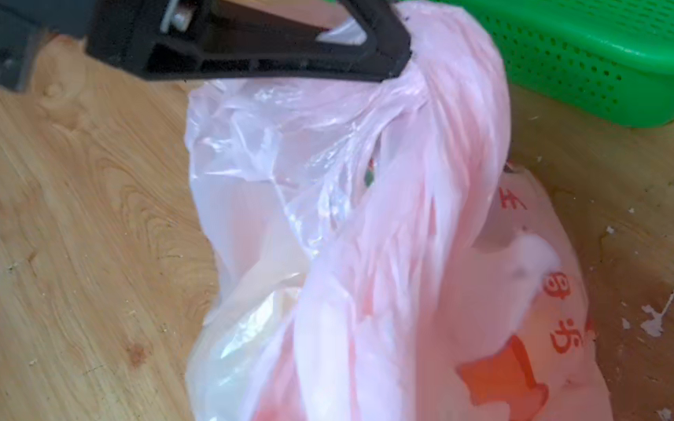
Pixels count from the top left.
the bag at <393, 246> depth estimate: 0.112 m
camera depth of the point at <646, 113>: 0.304 m
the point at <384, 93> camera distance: 0.163 m
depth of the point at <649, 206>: 0.302 m
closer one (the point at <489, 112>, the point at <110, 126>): The point at <489, 112>
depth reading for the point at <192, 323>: 0.356 m
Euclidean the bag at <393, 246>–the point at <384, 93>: 0.066 m
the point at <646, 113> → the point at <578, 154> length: 0.046 m
